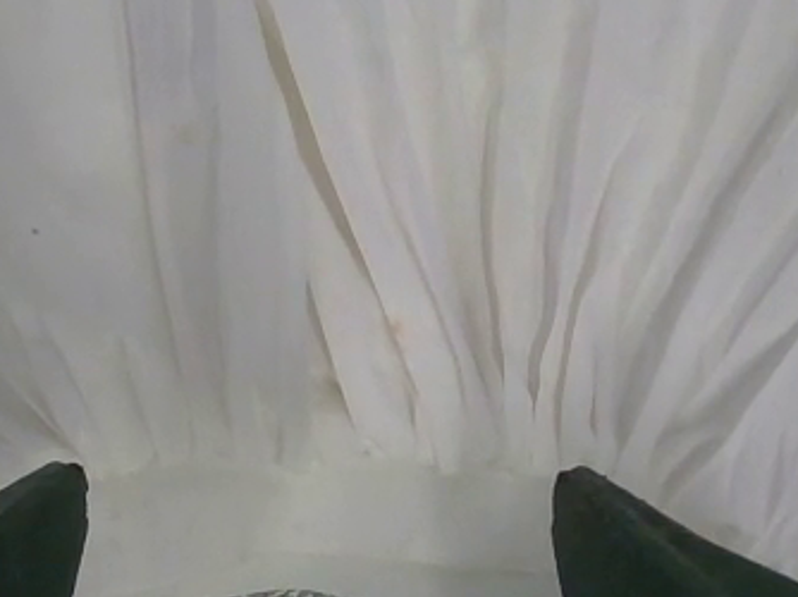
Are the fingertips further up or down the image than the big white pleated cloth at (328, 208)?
down

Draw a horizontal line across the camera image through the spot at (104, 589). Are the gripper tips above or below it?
above

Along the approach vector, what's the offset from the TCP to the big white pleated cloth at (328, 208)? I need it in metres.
0.120 m

